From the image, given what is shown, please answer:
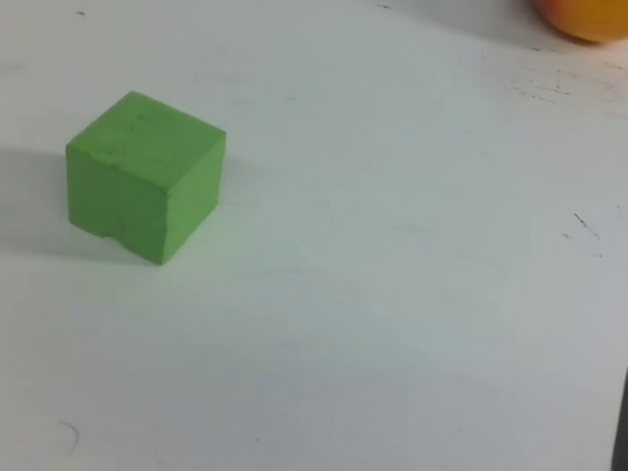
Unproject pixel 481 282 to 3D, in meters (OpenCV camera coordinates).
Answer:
(0.058, 0.016, 0.278)

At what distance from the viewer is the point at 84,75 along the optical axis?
1.042ft

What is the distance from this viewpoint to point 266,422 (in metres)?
0.227

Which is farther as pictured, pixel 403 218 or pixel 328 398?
pixel 403 218

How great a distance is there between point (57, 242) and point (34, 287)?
0.019 metres

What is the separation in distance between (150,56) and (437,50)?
0.134m

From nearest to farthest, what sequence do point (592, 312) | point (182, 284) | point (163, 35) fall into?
point (182, 284) < point (592, 312) < point (163, 35)

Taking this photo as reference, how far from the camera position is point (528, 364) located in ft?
0.841

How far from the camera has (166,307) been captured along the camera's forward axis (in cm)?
24.8

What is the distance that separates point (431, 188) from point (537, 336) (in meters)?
0.073

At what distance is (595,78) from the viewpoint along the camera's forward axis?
389 mm

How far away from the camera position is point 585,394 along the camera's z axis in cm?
25.2

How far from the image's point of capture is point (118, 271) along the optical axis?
254 millimetres

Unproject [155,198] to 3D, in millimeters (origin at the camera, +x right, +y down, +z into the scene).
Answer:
(-46, -11, 240)

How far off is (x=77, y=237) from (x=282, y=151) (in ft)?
0.277

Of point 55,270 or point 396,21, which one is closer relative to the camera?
point 55,270

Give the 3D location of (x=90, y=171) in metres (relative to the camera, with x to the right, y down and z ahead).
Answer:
(-0.066, -0.019, 0.244)

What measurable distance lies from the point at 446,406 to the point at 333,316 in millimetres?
45

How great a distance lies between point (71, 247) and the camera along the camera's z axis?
257 mm

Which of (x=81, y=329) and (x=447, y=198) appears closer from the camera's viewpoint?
(x=81, y=329)

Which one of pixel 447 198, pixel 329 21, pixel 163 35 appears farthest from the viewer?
pixel 329 21

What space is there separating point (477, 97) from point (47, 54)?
0.591 feet

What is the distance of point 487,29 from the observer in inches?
15.80
